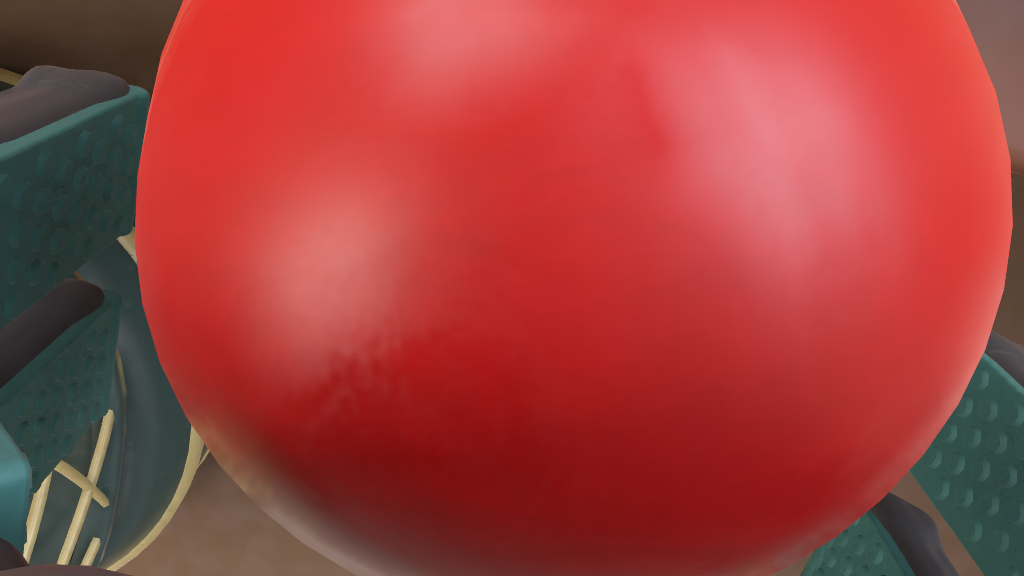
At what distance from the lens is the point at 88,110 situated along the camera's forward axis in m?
0.099

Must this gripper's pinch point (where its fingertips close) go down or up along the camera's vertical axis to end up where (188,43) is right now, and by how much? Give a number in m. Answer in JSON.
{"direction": "up", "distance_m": 0.023}

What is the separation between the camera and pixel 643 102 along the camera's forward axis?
0.036 m

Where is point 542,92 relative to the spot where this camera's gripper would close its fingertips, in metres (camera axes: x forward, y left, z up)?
(-0.093, -0.001, 0.019)

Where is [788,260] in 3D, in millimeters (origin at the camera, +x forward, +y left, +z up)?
(38, -12, 1)

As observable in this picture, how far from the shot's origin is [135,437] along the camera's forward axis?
0.785 m

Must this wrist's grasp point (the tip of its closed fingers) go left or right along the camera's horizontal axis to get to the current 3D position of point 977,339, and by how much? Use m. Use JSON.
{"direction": "right", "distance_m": 0.025}

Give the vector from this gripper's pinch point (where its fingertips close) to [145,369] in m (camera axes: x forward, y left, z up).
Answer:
(0.654, 0.329, -0.062)

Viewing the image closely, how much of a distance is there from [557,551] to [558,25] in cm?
2.6

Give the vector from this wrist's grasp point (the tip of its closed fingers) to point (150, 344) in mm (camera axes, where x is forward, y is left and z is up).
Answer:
(657, 325, -40)

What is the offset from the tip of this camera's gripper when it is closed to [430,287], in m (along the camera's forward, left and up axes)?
(-0.091, 0.004, 0.011)

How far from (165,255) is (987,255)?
42 mm

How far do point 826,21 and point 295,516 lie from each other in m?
0.038

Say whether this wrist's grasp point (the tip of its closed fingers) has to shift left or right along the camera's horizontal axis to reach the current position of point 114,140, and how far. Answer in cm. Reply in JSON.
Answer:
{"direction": "left", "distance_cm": 4.9}

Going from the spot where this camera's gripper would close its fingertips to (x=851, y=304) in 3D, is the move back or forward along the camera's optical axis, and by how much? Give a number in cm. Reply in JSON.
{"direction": "back", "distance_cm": 8.9}

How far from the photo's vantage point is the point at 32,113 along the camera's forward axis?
9.1 centimetres

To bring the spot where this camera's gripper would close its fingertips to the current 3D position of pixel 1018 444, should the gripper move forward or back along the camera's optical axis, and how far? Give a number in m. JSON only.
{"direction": "back", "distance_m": 0.025}

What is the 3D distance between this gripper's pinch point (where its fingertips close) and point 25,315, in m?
0.065

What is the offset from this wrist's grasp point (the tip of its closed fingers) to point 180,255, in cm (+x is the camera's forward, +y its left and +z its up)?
(-8.5, 1.7, 1.3)

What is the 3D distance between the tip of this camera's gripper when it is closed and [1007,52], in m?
0.101
